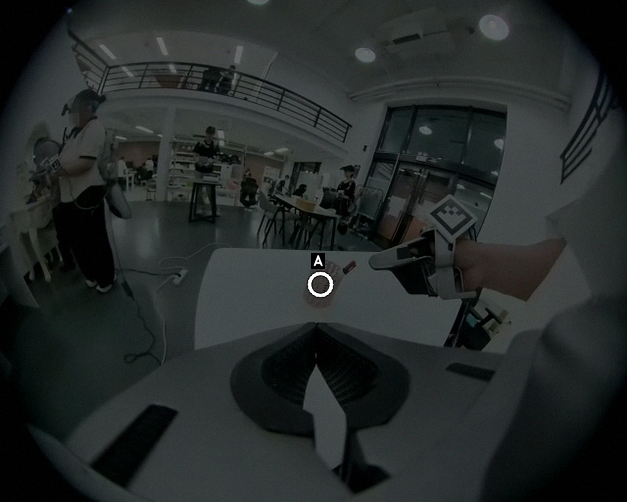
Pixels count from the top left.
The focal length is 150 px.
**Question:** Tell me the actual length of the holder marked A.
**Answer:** 12.8 cm

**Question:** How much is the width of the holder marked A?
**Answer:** 7.1 cm

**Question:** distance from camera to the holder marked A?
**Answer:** 33.9 cm

